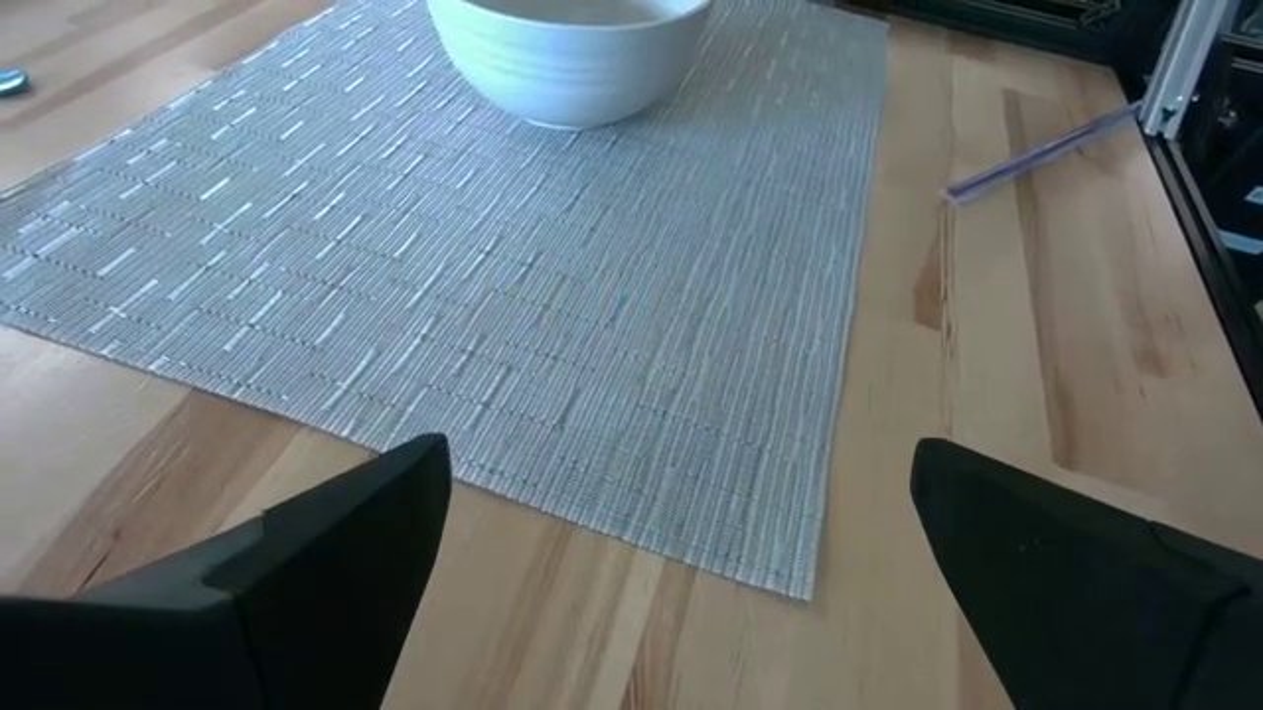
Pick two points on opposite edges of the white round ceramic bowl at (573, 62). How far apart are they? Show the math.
Real size ≈ 12.3 cm
Opposite edges: (454, 65), (689, 65)
Size in the image = 689 − 454 = 235 px
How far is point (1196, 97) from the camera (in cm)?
48.5
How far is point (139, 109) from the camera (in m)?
0.340
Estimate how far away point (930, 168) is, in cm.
39.2
